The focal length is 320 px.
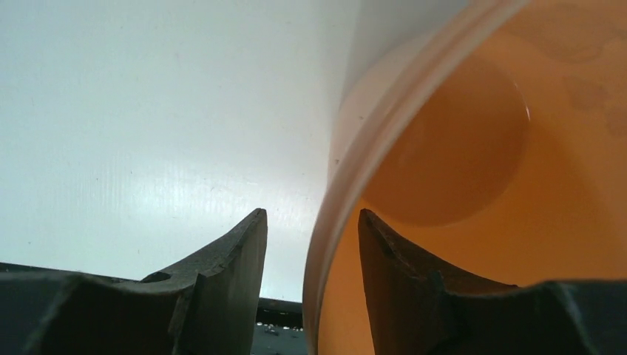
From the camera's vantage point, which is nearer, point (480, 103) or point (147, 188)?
point (480, 103)

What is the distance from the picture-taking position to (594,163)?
0.263 metres

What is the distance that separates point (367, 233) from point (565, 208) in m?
0.254

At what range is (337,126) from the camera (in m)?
0.315

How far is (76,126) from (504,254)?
1.407 ft

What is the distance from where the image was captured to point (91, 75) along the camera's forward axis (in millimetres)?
295

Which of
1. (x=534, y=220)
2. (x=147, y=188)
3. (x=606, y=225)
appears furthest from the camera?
(x=147, y=188)

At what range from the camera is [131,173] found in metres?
0.329

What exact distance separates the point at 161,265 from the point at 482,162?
0.367 m

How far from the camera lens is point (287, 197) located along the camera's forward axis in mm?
341

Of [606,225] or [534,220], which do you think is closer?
[606,225]

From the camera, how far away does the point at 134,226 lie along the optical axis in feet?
1.149

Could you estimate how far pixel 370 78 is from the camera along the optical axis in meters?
0.300

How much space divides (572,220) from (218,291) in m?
0.314

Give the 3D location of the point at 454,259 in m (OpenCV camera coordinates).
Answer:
(0.134, 0.079, 0.309)

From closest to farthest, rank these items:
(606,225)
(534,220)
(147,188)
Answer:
1. (606,225)
2. (534,220)
3. (147,188)

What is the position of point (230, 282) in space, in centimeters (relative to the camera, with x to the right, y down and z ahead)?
(-2.3, 2.8, 8.4)

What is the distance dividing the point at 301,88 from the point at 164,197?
0.185 meters

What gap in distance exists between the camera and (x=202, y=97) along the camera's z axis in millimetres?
304

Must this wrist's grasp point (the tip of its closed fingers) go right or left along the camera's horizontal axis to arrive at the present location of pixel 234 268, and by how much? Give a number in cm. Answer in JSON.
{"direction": "left", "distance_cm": 2.0}

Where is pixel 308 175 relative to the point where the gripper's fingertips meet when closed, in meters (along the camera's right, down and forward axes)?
(-0.006, -0.019, 0.183)

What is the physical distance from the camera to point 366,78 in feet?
0.984

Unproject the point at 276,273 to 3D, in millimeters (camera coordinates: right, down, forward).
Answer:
(-46, 112, 374)

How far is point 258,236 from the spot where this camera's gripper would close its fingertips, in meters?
0.034

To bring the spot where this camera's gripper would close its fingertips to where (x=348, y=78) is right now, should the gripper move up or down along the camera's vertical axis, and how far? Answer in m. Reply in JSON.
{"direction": "up", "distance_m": 0.110}

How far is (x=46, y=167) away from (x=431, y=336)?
401 mm
